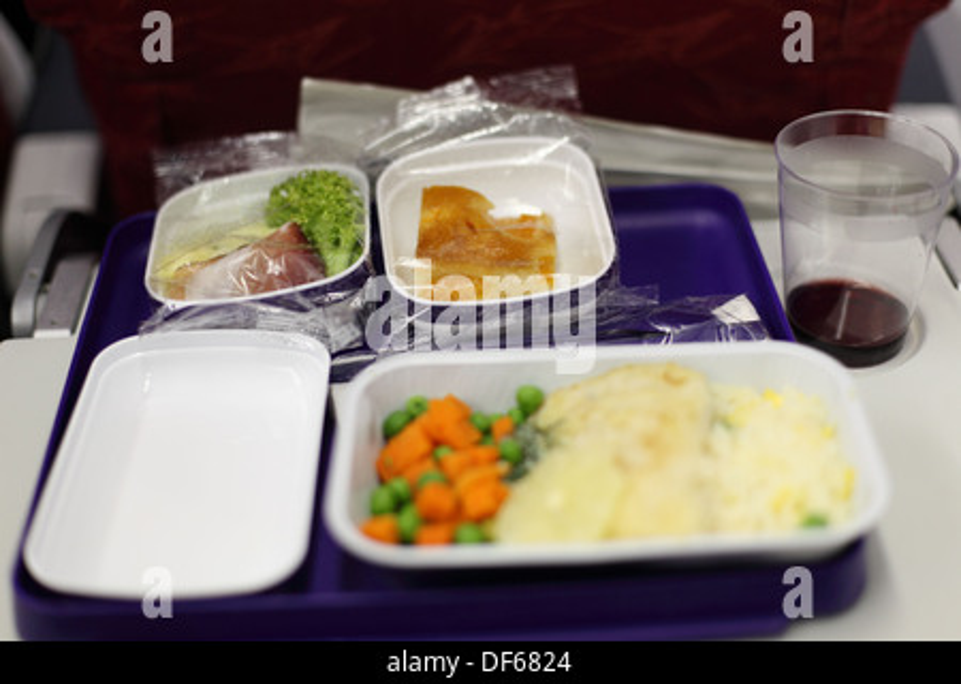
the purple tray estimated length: 298 mm
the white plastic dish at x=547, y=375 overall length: 201 mm
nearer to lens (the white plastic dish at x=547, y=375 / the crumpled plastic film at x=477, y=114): the white plastic dish
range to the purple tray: 521 mm
